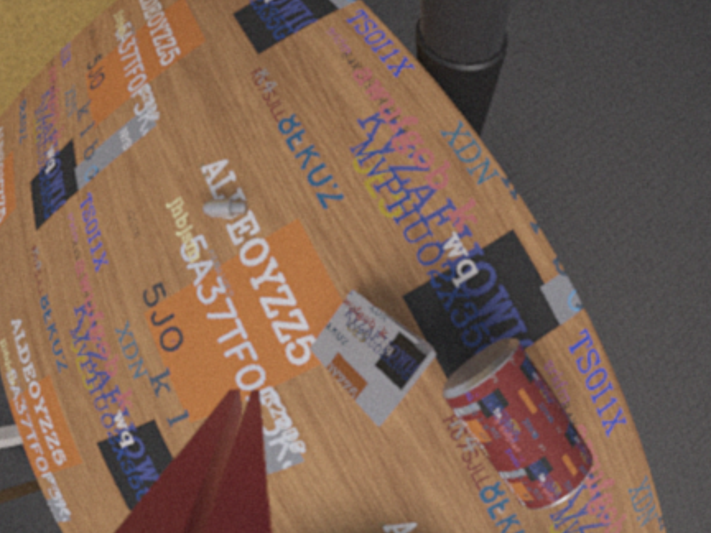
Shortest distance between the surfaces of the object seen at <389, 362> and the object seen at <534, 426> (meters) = 0.02 meters
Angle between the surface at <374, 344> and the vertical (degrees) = 54 degrees
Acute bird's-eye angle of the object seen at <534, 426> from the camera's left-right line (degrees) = 54 degrees
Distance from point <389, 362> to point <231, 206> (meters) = 0.19 meters
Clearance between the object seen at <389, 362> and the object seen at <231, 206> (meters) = 0.12 meters
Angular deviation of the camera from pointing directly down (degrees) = 11 degrees
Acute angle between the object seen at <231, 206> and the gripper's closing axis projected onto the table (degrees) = 4 degrees
